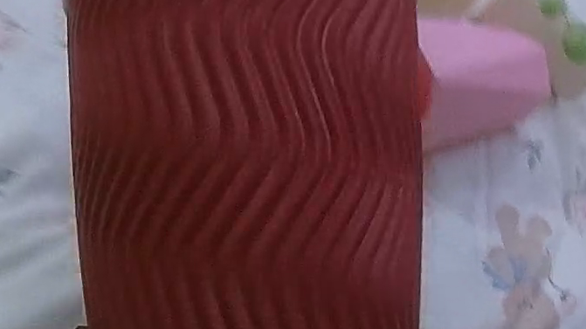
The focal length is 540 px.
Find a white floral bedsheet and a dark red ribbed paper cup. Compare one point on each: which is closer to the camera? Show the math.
White floral bedsheet: at (582, 292), depth ≈ 25.0 cm
Dark red ribbed paper cup: at (247, 48), depth ≈ 8.1 cm
Comparison: 8.1 < 25.0
Answer: dark red ribbed paper cup
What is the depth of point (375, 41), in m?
0.089
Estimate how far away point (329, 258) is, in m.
0.083
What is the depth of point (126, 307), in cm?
8.7
